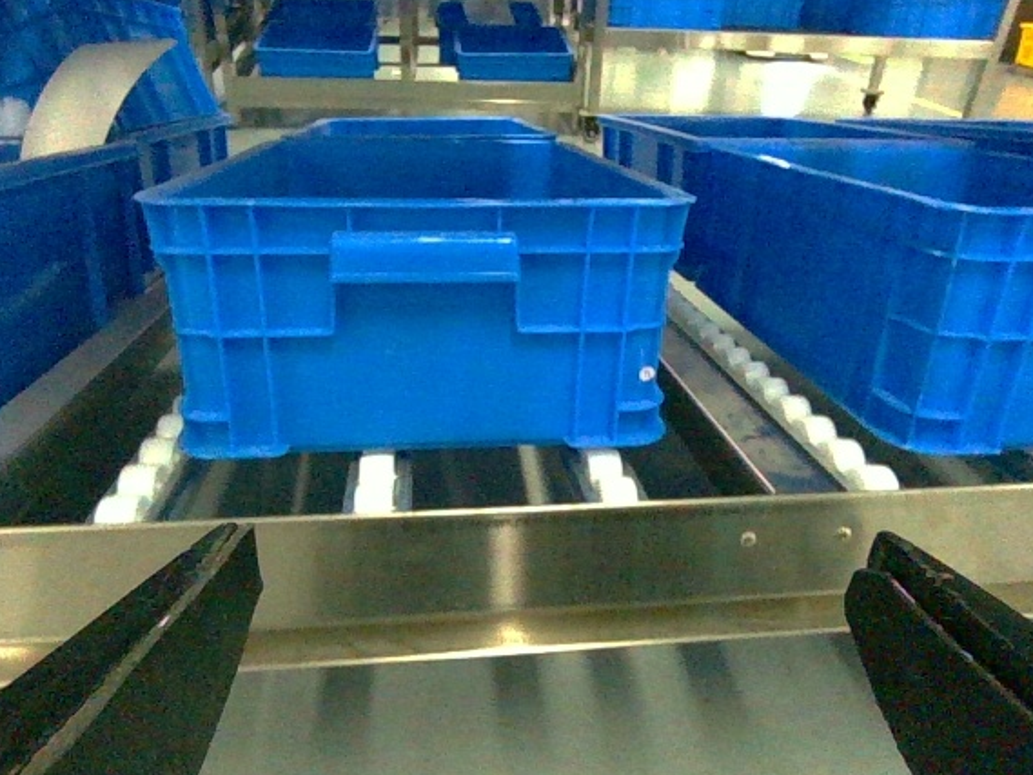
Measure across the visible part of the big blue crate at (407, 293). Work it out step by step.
Actual span ≈ 30.0 cm
Edge pixels: (171, 300), (664, 286)
Span in pixels = √((664 - 171)² + (300 - 286)²) = 493 px
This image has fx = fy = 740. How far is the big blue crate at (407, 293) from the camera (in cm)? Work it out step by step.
Depth = focal length × actual span / span in pixels = 740 × 30.0 / 493 = 45.0 cm
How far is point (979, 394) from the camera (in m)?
0.480
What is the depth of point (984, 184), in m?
0.835
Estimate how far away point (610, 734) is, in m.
0.703
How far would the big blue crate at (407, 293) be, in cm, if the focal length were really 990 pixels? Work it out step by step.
Depth = focal length × actual span / span in pixels = 990 × 30.0 / 493 = 60.2 cm
